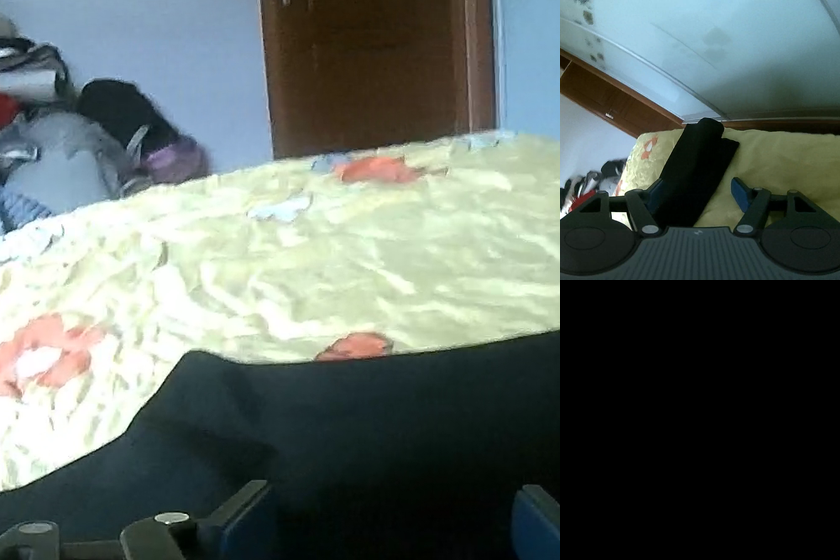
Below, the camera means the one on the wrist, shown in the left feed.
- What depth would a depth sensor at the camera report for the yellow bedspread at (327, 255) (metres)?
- That's 0.5 metres.
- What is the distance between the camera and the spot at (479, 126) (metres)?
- Close to 1.6 metres.
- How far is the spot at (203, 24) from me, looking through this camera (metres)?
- It's about 2.3 metres away.
